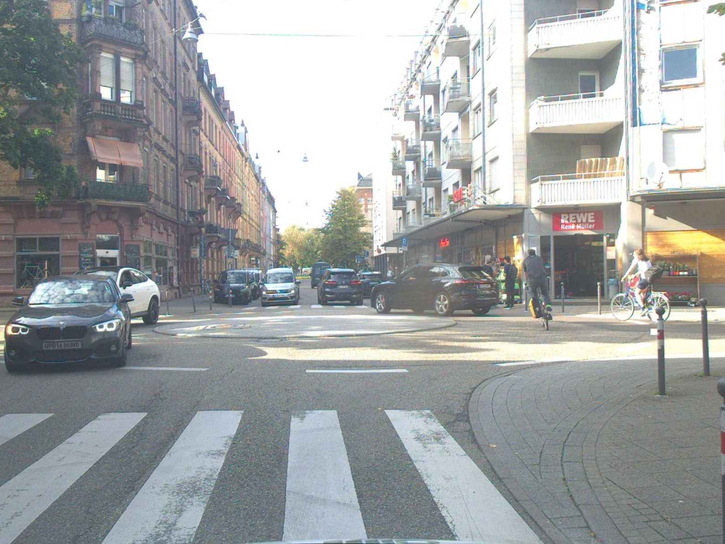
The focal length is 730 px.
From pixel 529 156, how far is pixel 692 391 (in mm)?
20864

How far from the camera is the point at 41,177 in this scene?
3199cm

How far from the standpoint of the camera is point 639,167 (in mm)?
25877

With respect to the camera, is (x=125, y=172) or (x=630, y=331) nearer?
(x=630, y=331)

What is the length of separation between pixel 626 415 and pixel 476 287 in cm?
1503

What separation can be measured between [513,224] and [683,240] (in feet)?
21.9

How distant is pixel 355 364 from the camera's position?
11.6 meters

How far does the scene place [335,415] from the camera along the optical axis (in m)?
7.56

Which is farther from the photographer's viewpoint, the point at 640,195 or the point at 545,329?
the point at 640,195

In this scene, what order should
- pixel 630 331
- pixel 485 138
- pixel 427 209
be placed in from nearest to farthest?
1. pixel 630 331
2. pixel 485 138
3. pixel 427 209

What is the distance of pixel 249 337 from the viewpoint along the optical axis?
15.8 metres

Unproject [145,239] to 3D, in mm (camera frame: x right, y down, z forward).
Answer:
(-10392, -1499, 34720)

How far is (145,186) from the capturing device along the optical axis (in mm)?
36318

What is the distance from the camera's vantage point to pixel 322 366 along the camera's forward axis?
11.4 m

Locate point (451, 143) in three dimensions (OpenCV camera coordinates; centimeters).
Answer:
(487, -671, 4036)

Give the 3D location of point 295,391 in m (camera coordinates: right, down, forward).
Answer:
(-0.82, 1.40, 8.93)

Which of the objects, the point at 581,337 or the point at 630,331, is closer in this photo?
the point at 581,337

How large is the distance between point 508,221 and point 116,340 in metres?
22.0

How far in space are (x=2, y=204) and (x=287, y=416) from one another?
2894cm

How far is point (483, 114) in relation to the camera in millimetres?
32428

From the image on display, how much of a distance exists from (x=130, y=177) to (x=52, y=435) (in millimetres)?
29075

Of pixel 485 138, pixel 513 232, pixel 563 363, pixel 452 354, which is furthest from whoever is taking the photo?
pixel 485 138

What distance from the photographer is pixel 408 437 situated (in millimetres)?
6650
